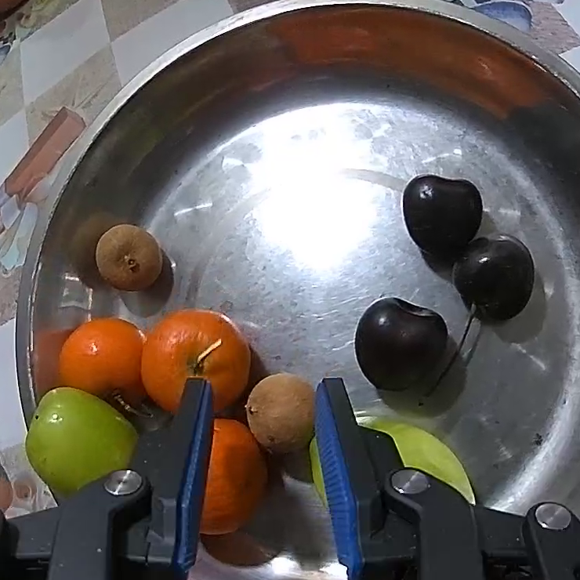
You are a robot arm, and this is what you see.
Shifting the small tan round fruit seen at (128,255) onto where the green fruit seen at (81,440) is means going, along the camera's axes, 0.2 inches left, 2.2 inches down and 1.6 inches back.
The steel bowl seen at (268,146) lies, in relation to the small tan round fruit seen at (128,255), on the right side of it in the image.
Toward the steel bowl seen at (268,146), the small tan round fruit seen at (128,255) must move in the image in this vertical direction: up.
